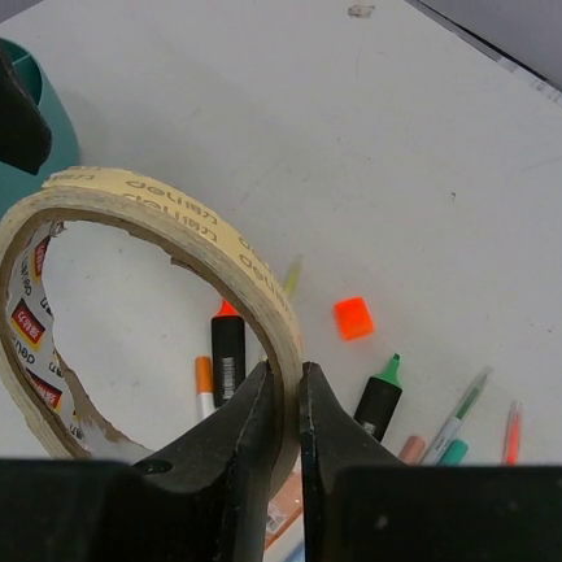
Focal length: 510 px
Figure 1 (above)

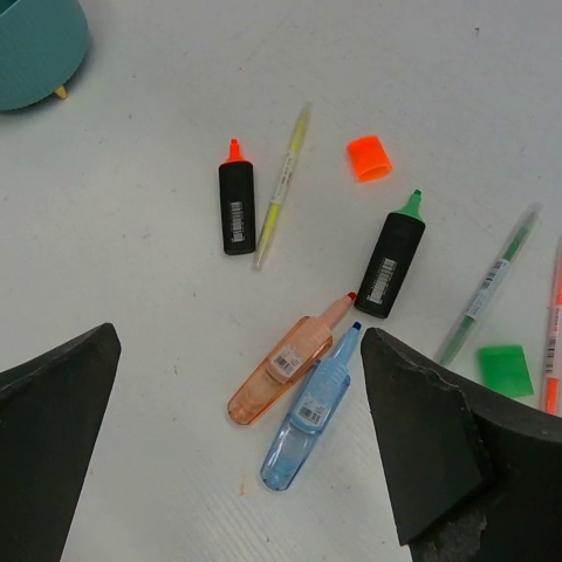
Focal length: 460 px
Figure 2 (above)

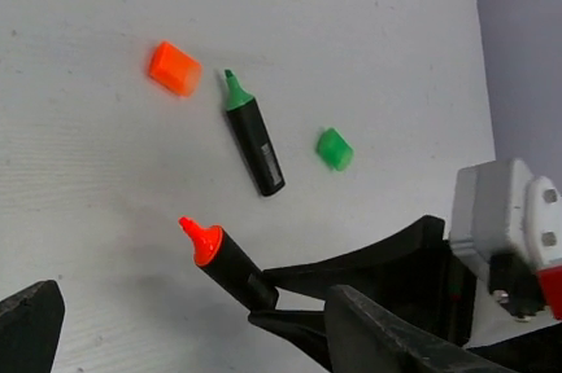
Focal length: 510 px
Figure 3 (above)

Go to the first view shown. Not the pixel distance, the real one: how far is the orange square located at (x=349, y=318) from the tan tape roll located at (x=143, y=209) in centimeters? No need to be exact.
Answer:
The direct distance between the orange square located at (x=349, y=318) and the tan tape roll located at (x=143, y=209) works out to 32 centimeters.
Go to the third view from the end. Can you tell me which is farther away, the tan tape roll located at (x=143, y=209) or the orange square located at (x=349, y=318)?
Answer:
Comparing the orange square located at (x=349, y=318) and the tan tape roll located at (x=143, y=209), the more distant object is the orange square.
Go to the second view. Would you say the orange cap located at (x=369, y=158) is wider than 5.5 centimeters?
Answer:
No.
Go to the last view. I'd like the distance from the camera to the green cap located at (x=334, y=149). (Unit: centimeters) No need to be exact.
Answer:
The depth of the green cap located at (x=334, y=149) is 45 centimeters.
